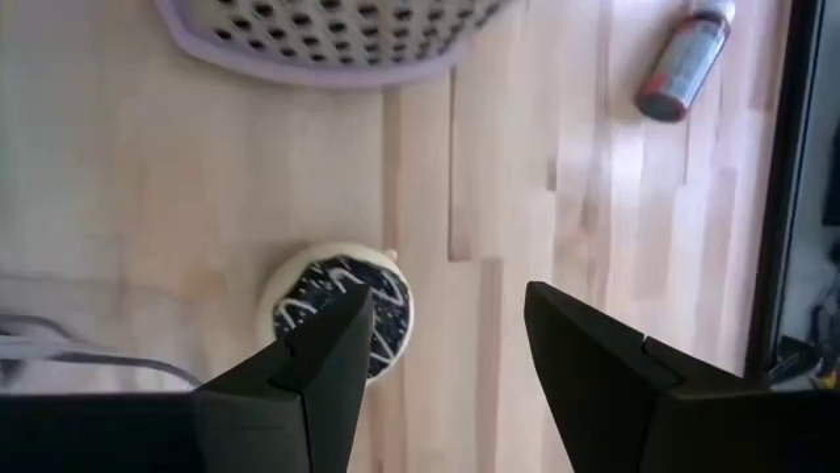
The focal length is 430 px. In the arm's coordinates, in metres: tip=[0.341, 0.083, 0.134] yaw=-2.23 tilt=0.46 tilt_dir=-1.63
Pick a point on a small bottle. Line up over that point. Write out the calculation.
Small bottle: pixel (672, 86)
Where the gripper would land: (349, 244)
Offset right in the picture ≈ 0.233 m
Offset up in the picture ≈ 0.102 m
Picture right, in the arm's axes = (cos(yaw), sin(yaw)) = (cos(-2.23), sin(-2.23)) = (-0.612, -0.790)
Picture up, in the arm's axes = (-sin(yaw), cos(yaw)) = (0.790, -0.612)
Move = offset right × picture right + offset up × picture up = 0.233 × (-0.612, -0.790) + 0.102 × (0.790, -0.612) = (-0.062, -0.246) m
Target = tip + move = (0.341, 0.083) + (-0.062, -0.246) = (0.279, -0.163) m
Length of the move = √((-0.062)² + (-0.246)²) = 0.254 m
Already lined up (within 0.02 m)? 0.254 ≥ 0.02, so no
